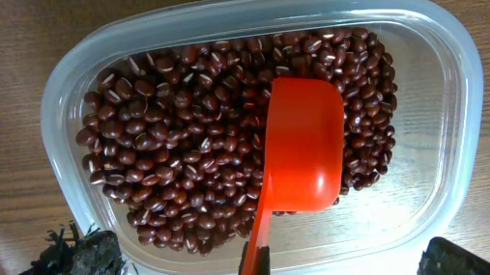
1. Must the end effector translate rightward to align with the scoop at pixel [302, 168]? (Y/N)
Y
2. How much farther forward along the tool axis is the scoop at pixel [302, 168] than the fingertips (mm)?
32 mm
